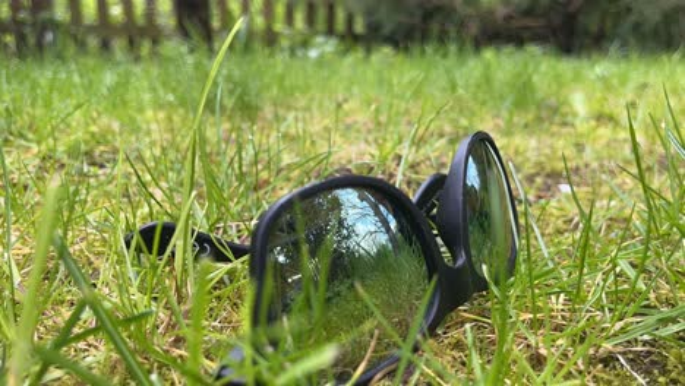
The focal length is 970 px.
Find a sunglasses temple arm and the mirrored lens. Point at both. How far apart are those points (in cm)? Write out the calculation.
Sunglasses temple arm: pixel (199, 243), depth ≈ 31.0 cm
Mirrored lens: pixel (346, 275), depth ≈ 26.6 cm
Offset in the image plane ≈ 4.7 cm
Depth offset = 31.0 − 26.6 = 4.4 cm
Straight-line distance = √(offset in the image plane² + depth offset²) = √(4.7² + 4.4²) = 6.4 cm
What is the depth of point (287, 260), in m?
0.254
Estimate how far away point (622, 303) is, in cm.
27.7
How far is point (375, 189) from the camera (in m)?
0.274
